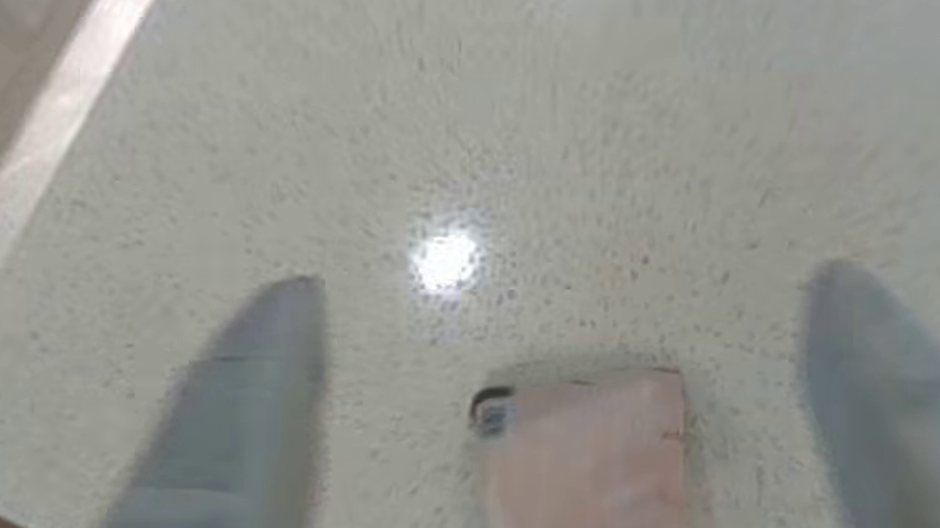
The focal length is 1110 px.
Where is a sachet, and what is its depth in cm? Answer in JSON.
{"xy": [584, 477], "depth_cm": 41.5}
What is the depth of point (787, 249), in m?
0.425
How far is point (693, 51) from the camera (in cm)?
46.5
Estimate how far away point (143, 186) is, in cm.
52.5
